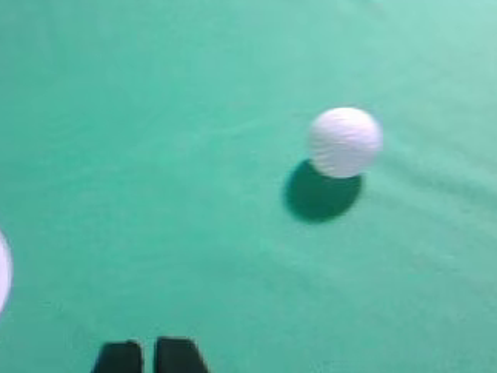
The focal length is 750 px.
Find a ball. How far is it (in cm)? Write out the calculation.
Pixel: (343, 136)
Endpoints: (310, 143), (380, 143)
Size in pixels = 380 - 310 = 70 px
Physical size ≈ 3.8 cm
Depth = focal length · physical size / size in pixels = 750 · 3.8 / 70 = 40.7 cm
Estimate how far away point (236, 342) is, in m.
0.379
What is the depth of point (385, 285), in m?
0.394
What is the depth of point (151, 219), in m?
0.436
